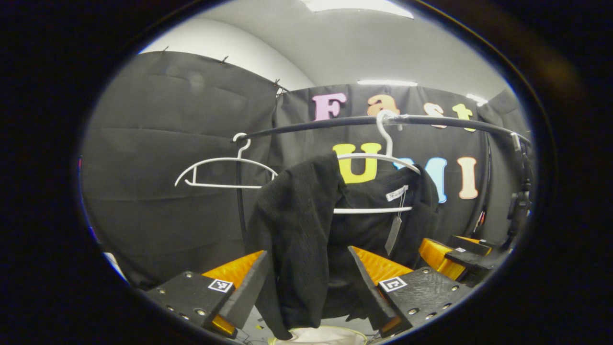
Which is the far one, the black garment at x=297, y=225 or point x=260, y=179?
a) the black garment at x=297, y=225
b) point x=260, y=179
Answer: b
